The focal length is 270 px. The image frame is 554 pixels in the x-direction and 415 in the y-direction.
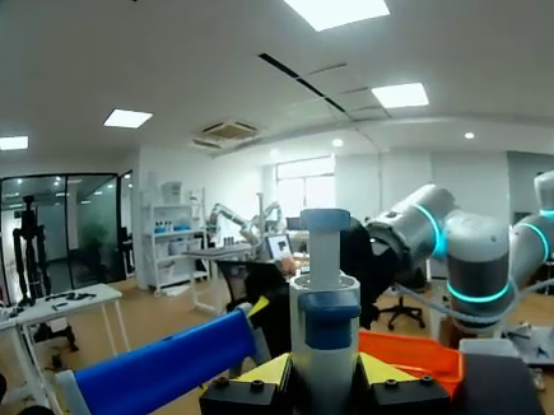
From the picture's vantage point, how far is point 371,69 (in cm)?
235.4

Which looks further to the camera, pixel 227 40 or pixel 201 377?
pixel 227 40

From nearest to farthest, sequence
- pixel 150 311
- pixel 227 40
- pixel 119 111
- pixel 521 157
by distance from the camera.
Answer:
pixel 227 40
pixel 119 111
pixel 150 311
pixel 521 157

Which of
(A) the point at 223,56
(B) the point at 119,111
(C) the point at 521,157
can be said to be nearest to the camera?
(A) the point at 223,56

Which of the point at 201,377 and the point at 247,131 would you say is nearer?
the point at 201,377

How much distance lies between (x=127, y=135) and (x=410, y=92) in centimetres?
406.5

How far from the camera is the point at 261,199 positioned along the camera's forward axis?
3.35 meters

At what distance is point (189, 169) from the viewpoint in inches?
202.23

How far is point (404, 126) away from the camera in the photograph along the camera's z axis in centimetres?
366.8

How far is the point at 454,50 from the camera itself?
1.69 meters

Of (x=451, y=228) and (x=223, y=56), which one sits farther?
(x=223, y=56)

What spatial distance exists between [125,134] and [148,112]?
3.084ft

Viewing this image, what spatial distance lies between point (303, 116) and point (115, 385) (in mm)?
3945

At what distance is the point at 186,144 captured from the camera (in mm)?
4838

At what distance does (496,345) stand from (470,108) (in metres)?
2.97

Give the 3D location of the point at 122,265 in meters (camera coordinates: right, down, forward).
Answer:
(-3.420, 1.083, 5.149)

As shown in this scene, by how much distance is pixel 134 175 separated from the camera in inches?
178.08

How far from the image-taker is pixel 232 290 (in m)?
1.54

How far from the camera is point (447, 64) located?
6.391 ft

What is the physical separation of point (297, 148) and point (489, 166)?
3798 millimetres

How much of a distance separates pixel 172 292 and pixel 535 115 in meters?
6.05

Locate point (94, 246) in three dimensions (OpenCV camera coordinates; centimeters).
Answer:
(-384.3, 59.3, 468.8)

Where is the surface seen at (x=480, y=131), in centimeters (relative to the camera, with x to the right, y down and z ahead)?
(302.9, -134.7, 321.4)
